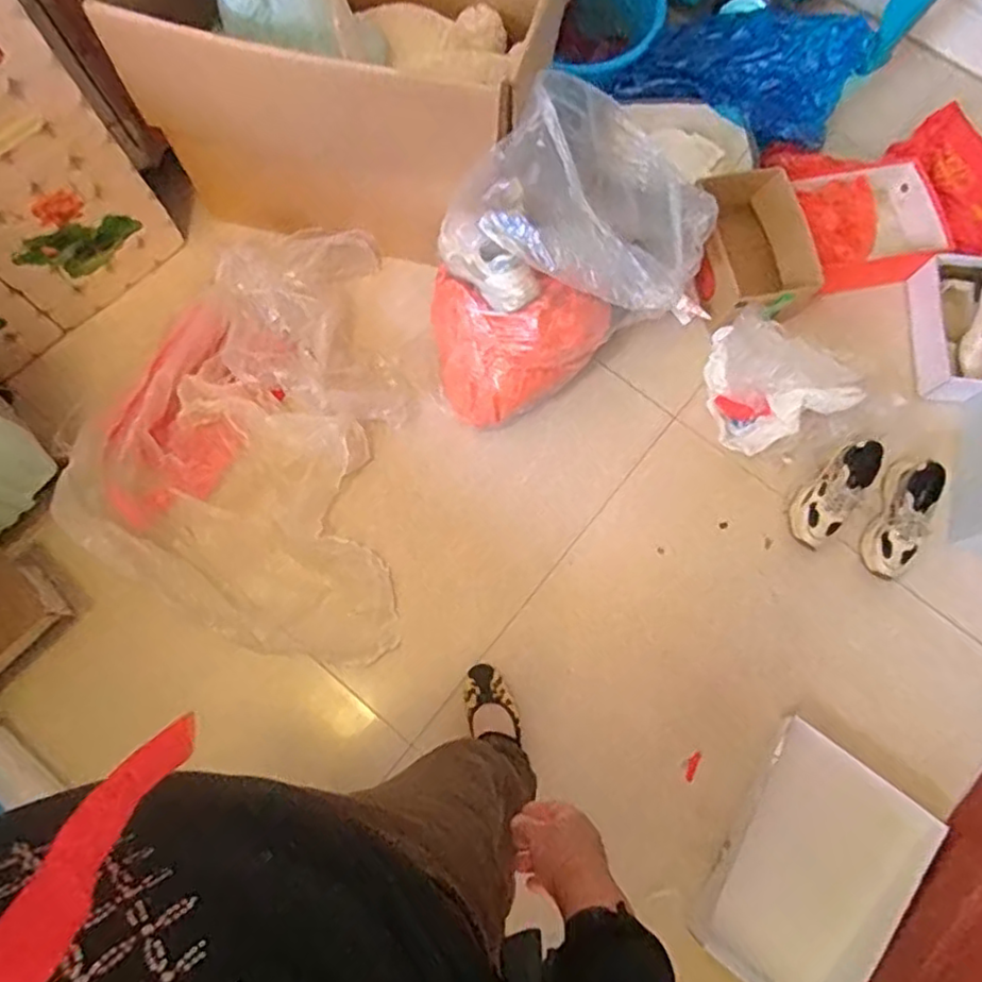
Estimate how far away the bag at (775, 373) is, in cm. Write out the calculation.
Edges: (719, 440), (854, 373)
Physical size ≈ 28.7 cm
Apparent size = √((854 - 719)² + (440 - 373)²) = 151 px
Focal length ≈ 690 px
Depth = focal length · physical size / apparent size = 690 · 28.7 / 151 = 131.1 cm
